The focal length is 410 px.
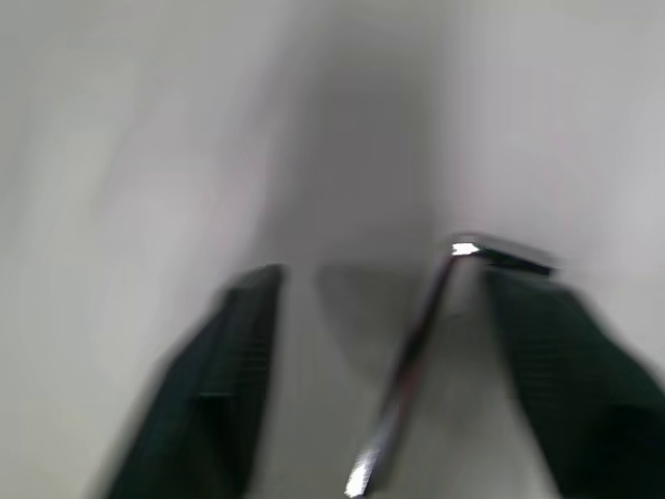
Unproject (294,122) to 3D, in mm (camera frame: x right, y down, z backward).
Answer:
(-9, -35, -115)

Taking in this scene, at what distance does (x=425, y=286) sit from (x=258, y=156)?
0.059 metres

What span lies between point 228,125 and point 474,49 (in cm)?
6.9

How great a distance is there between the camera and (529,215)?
100 mm

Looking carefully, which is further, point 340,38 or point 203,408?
point 340,38

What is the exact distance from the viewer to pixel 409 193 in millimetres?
107

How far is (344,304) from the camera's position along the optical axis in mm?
107

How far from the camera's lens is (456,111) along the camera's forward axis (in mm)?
106

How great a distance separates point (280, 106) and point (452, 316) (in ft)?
0.239

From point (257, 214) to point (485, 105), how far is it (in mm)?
67

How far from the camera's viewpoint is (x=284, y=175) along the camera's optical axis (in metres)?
0.116

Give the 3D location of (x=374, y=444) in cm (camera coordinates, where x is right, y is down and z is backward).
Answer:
(1.0, 4.4, -9.2)

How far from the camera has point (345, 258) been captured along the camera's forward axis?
0.359 ft

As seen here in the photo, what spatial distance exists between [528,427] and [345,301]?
49 millimetres

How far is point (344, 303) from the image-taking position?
10.7 centimetres

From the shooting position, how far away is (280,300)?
10.0 centimetres

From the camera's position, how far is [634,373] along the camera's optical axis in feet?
0.212

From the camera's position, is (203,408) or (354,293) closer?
(203,408)

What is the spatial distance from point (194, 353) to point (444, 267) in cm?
6.3

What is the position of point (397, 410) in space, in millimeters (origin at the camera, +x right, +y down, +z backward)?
(16, 37, -94)
